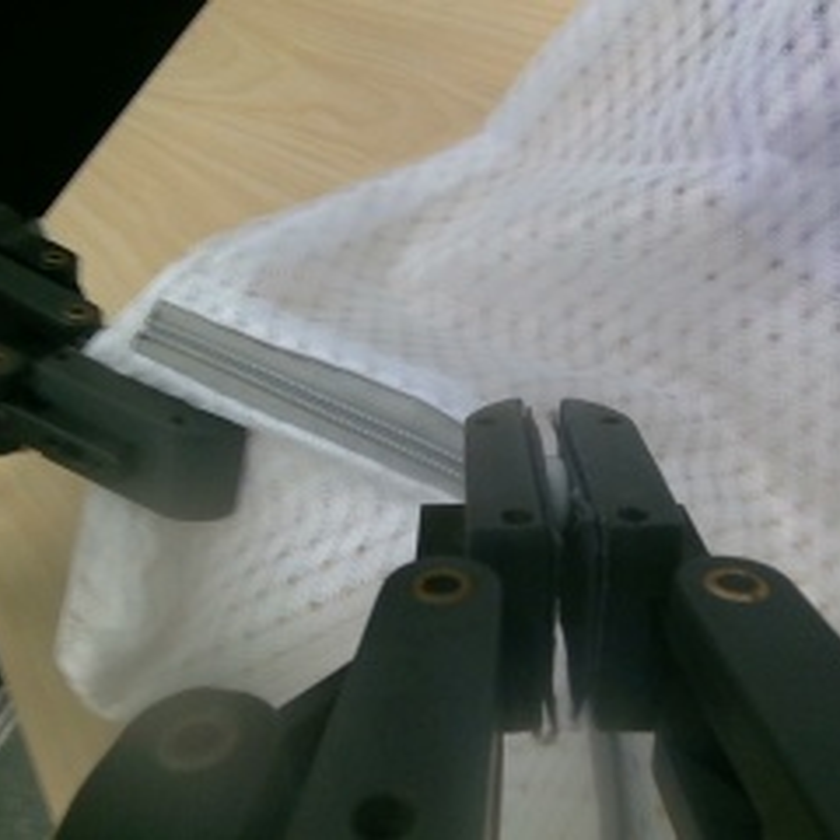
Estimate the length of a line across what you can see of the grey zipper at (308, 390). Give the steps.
Actual size ≈ 1.1 cm
Endpoints: (294, 423), (321, 362)
Size in pixels = √((321 - 294)² + (423 - 362)²) = 67 px
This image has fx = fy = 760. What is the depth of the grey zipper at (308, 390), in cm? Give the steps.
Depth = focal length · actual size / size in pixels = 760 · 1.1 / 67 = 12.5 cm
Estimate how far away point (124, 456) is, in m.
0.13
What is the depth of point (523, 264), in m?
0.17
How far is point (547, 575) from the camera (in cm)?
7.6
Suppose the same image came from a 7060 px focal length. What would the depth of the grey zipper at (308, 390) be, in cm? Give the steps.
Depth = focal length · actual size / size in pixels = 7060 · 1.1 / 67 = 115.9 cm
